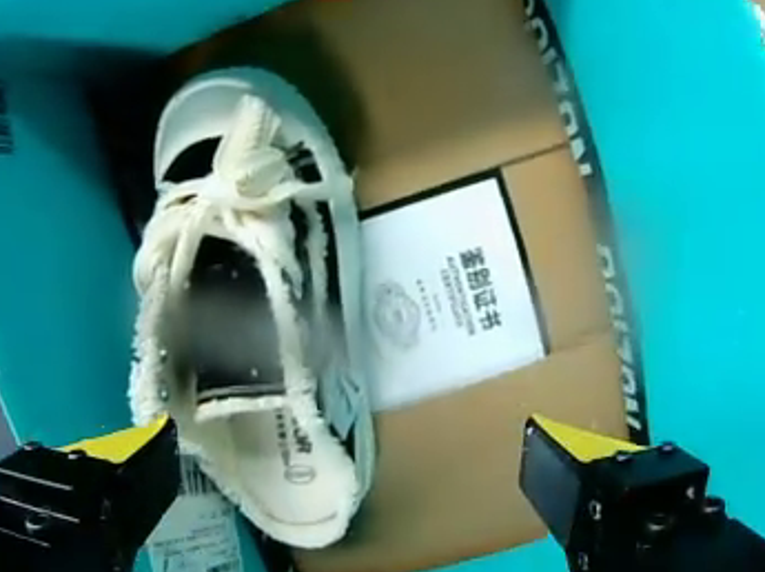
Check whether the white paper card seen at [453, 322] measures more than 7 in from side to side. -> no
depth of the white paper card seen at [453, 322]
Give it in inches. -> ~10 in
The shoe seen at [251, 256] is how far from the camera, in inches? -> ~8 in
